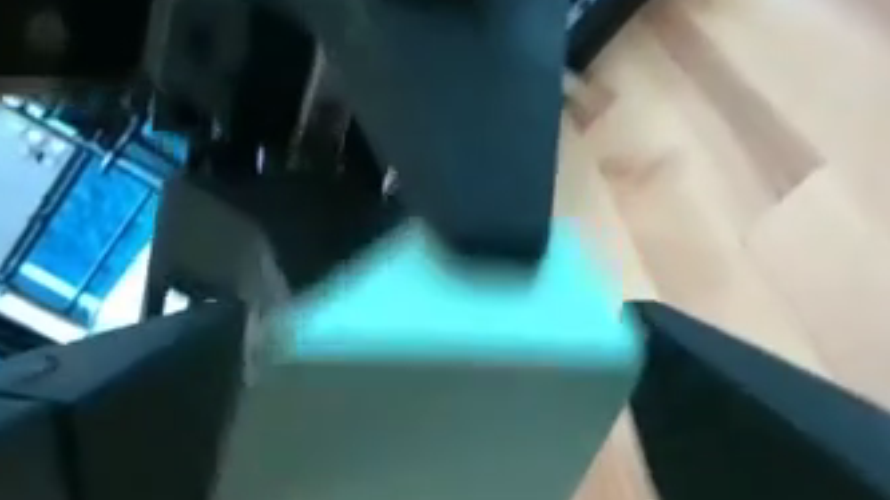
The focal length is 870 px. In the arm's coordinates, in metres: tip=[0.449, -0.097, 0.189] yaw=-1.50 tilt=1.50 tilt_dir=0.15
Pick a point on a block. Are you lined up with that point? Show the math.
Block: pixel (426, 383)
Where the gripper would land if lowered vertically: below the image
Offset right in the image ≈ 0.005 m
Offset up in the image ≈ -0.018 m, ignoring height (the point only appears above the landing spot because of the viewpoint)
Image right, in the arm's axes = (cos(yaw), sin(yaw)) = (cos(-1.50), sin(-1.50)) = (0.071, -0.997)
Image up, in the arm's axes = (-sin(yaw), cos(yaw)) = (0.997, 0.071)
Move = offset right × image right + offset up × image up = 0.005 × (0.071, -0.997) + (-0.018) × (0.997, 0.071) = (-0.018, -0.006) m
Target = tip + move = (0.449, -0.097) + (-0.018, -0.006) = (0.431, -0.103) m
Distance to move = √((-0.018)² + (-0.006)²) = 0.019 m
Lined up (within 0.02 m)? 0.019 < 0.02, so yes
